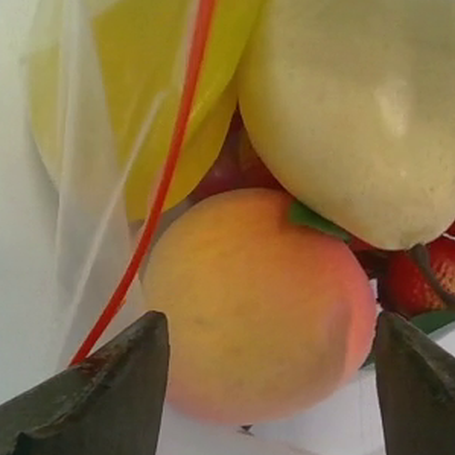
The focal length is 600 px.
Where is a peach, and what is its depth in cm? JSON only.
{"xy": [264, 297], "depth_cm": 16.8}
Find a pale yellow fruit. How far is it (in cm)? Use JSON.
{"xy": [375, 95], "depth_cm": 14.9}
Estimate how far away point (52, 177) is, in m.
0.177
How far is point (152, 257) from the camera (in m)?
0.176
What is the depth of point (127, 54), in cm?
15.3
